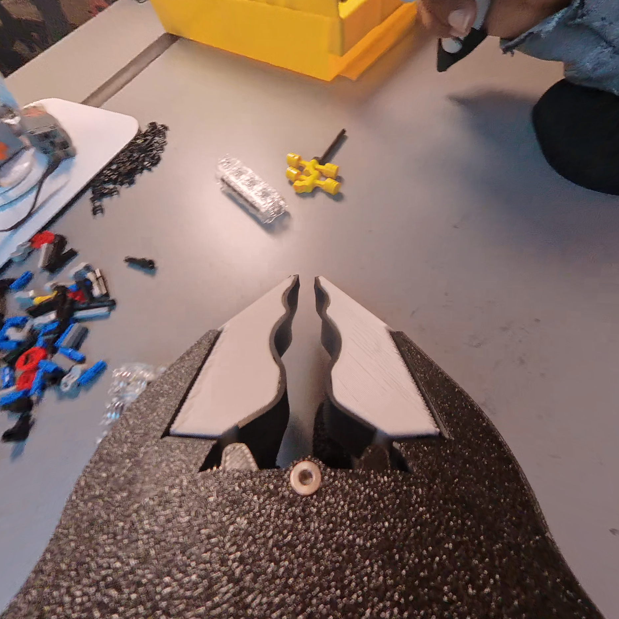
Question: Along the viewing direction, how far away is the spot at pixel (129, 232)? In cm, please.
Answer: 22

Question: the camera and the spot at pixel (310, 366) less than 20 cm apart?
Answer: Yes

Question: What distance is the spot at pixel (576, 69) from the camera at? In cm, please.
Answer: 19

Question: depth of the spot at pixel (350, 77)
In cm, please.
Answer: 27

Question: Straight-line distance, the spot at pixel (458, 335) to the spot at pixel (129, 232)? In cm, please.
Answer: 25

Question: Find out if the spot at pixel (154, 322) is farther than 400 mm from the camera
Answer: No

